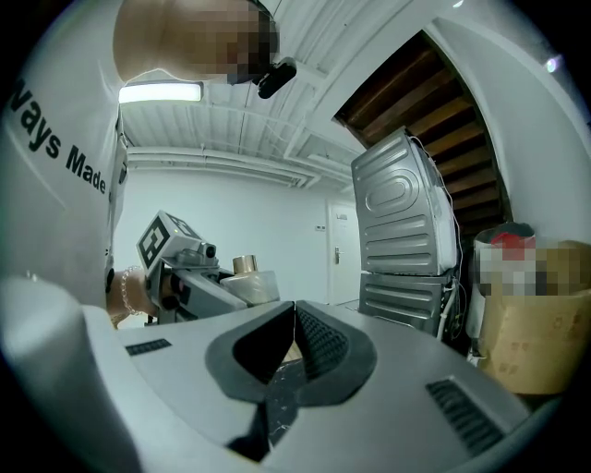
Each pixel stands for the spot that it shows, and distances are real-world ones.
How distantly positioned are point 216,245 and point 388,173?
6.810ft

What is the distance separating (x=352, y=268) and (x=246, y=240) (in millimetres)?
2106

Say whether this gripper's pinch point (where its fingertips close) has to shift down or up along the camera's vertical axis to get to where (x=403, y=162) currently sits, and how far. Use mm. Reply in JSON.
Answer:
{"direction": "up", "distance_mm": 447}

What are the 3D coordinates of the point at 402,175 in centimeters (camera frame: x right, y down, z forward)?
(57.7, -31.4, 62.1)

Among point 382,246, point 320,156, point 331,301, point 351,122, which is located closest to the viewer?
point 382,246

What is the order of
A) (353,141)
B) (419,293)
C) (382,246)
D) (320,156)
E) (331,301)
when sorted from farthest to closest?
(331,301) → (320,156) → (353,141) → (382,246) → (419,293)

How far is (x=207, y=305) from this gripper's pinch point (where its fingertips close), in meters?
0.075

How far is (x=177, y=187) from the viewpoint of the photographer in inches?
66.36

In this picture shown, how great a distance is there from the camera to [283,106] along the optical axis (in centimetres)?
123.5

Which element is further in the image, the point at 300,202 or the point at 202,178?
the point at 300,202

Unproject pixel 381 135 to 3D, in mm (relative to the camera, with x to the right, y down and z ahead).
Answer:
(907, -1039, 1158)

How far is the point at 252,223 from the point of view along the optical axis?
6.775ft

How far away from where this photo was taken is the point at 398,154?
2.054ft

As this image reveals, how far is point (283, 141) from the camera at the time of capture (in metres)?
1.779

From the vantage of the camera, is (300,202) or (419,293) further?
(300,202)

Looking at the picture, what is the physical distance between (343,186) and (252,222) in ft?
6.428

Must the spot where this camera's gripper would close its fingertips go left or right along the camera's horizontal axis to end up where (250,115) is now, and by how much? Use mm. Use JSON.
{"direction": "left", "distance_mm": 525}

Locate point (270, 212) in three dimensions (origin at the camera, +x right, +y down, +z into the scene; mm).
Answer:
(-408, -334, 2195)

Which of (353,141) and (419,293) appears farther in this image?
(353,141)

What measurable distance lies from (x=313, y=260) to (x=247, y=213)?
1.335 meters

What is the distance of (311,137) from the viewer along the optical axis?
166.2cm

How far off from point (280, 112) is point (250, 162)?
2.410 ft

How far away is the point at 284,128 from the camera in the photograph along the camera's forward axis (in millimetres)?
1551

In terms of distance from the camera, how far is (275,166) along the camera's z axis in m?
1.851

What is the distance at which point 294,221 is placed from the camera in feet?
7.687

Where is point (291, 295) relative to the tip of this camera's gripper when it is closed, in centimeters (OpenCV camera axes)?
(-6.3, 93.3, 203.5)

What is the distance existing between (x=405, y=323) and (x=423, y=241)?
43.1cm
